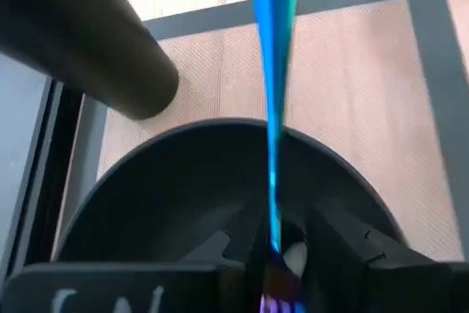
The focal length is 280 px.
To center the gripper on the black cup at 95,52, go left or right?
left

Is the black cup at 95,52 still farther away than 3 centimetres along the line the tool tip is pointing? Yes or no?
yes

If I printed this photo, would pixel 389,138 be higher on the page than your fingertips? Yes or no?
yes

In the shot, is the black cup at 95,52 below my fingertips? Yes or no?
no

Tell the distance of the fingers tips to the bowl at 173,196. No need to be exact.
approximately 7 centimetres

